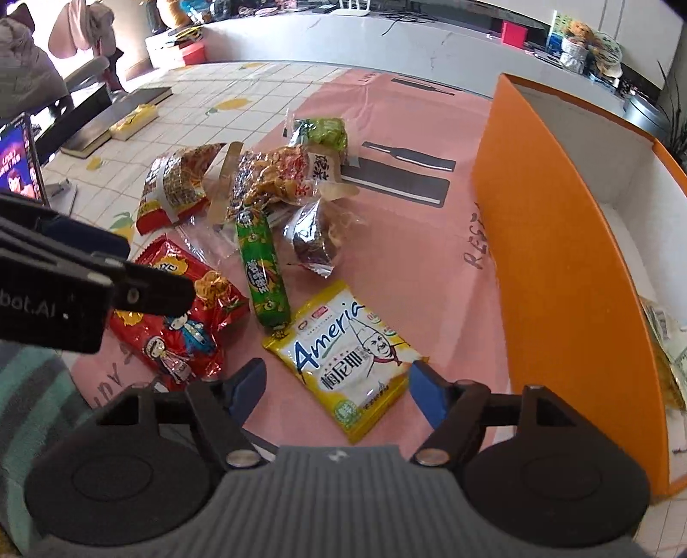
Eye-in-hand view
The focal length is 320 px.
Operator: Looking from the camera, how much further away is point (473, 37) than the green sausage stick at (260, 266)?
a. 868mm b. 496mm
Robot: a
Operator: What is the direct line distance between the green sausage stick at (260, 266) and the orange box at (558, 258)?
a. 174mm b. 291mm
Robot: a
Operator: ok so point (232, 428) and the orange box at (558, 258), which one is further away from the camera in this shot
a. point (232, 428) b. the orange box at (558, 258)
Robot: b
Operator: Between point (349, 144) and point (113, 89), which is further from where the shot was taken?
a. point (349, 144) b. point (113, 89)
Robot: b
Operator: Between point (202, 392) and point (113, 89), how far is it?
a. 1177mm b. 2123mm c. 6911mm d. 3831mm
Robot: b
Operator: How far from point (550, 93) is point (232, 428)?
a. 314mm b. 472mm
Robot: a
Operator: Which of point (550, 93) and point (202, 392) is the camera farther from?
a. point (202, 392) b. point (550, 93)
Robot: b
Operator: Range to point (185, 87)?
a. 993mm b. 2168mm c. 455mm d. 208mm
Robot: c
